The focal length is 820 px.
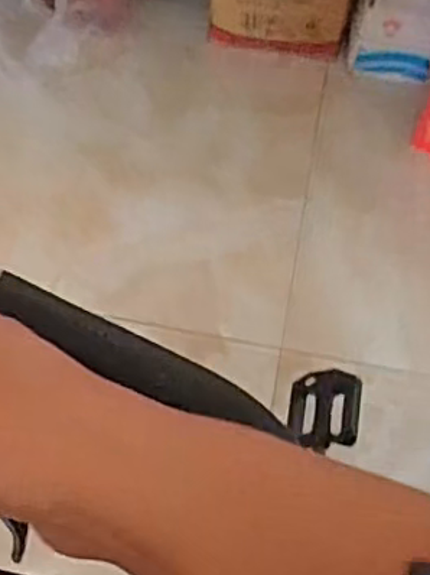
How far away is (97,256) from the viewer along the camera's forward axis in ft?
5.24

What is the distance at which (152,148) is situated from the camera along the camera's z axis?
1741mm

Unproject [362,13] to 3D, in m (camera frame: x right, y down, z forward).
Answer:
(0.295, -0.540, 1.709)

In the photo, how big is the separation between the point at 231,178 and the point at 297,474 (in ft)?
5.00

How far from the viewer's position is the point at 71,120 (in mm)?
1764

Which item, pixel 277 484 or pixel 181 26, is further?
pixel 181 26

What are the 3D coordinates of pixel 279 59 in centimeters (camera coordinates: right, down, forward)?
(13.7, -48.1, 182.0)

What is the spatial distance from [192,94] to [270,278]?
0.47 metres

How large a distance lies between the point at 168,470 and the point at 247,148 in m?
1.56

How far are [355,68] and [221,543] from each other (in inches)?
67.17

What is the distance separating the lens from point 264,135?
5.780ft

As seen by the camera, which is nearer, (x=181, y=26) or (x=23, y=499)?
(x=23, y=499)

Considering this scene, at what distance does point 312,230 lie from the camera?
5.274ft

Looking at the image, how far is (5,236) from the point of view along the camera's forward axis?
156.9 centimetres

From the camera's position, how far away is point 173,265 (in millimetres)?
1586

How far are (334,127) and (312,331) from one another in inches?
19.53

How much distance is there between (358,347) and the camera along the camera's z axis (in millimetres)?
1458

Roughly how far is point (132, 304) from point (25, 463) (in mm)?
1369

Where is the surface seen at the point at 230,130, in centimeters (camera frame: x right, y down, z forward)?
(3.1, -32.2, 175.8)

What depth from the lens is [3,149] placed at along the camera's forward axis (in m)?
1.72
